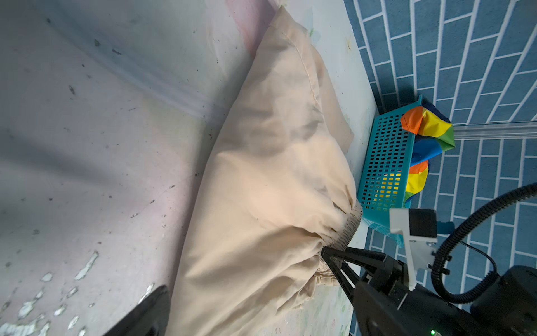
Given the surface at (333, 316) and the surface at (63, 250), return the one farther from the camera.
The surface at (333, 316)
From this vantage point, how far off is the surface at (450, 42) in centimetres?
Approximately 38.0cm
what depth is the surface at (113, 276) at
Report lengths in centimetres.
Approximately 12.8cm
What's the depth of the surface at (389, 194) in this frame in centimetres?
Approximately 46.0cm
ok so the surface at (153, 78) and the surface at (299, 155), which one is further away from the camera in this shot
The surface at (299, 155)
